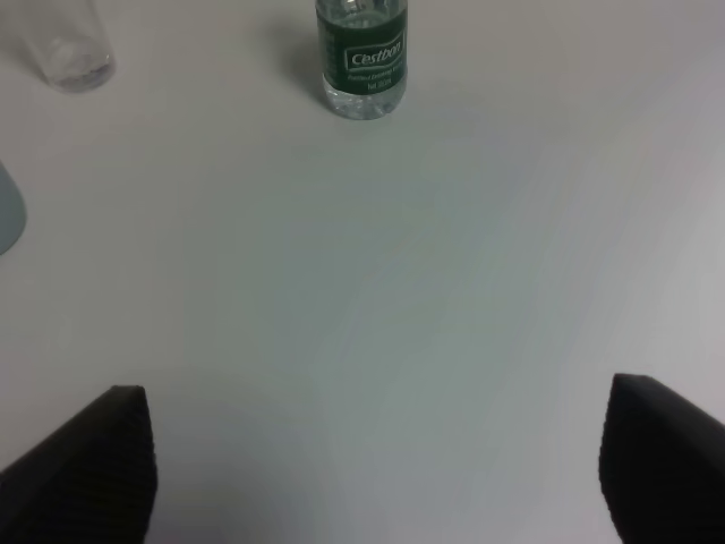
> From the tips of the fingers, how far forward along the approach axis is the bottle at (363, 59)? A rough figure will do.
37cm
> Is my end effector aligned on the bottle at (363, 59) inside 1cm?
No
